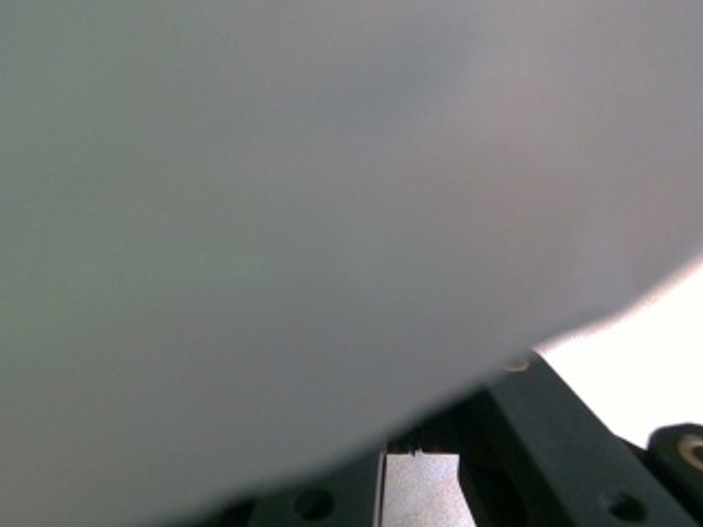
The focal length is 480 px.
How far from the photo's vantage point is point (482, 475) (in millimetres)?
70

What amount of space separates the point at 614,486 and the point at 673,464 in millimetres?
11

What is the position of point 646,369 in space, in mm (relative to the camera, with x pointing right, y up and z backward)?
(75, -27, -118)

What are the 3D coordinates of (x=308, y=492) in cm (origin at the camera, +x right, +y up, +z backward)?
(-0.5, -2.7, -5.7)

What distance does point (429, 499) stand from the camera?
0.272 feet

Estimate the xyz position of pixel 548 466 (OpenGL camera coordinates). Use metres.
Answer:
(0.023, -0.024, -0.056)

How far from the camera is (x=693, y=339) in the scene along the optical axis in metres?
0.138

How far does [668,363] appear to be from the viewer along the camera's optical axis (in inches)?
5.12

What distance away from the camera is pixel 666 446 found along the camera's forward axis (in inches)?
2.39

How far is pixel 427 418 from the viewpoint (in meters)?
0.082

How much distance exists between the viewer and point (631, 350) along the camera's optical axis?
0.118 meters

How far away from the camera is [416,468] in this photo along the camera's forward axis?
0.086m

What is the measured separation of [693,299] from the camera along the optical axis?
0.146m

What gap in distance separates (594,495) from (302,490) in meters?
0.033
